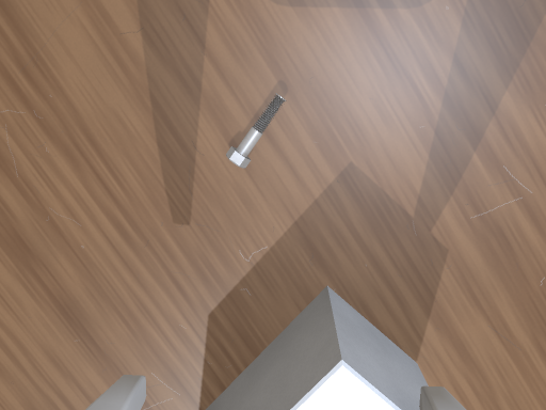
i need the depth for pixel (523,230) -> approx. 181 mm
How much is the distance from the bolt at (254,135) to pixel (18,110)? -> approx. 92 mm
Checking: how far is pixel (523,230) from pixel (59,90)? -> approx. 186 mm
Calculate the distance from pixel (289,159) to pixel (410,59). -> approx. 57 mm
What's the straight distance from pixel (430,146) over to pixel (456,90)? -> approx. 22 mm
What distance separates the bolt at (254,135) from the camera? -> approx. 171 mm
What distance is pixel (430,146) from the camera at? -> approx. 175 mm
